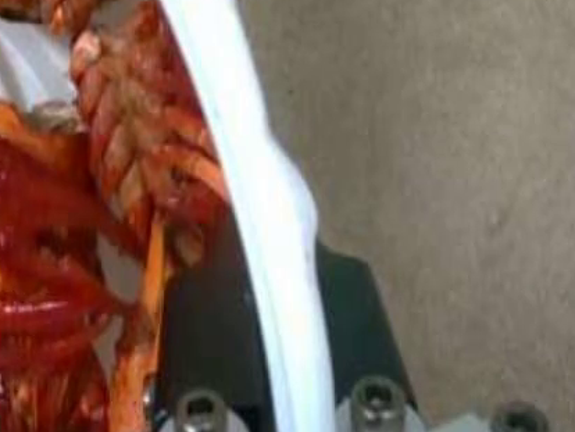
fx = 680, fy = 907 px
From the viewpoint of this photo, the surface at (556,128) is 681 mm away.
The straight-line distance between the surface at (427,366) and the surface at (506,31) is 267 mm.
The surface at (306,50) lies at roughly 743 mm from the camera.
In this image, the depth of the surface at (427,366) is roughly 739 mm.
